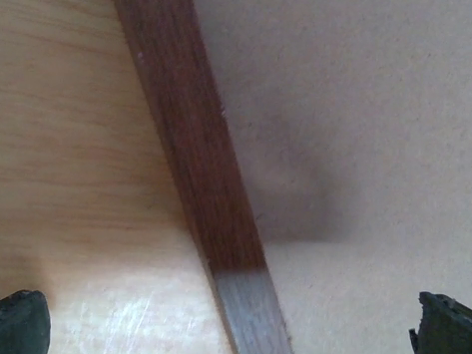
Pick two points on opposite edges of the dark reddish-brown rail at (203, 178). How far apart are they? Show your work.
Real size ≈ 1.7 cm
Edge pixels: (177, 187), (237, 168)
Size in pixels = sqrt((237 - 177)^2 + (187 - 168)^2) = 63 px
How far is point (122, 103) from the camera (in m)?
0.099
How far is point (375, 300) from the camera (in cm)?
13.4
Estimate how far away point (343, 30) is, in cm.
11.2
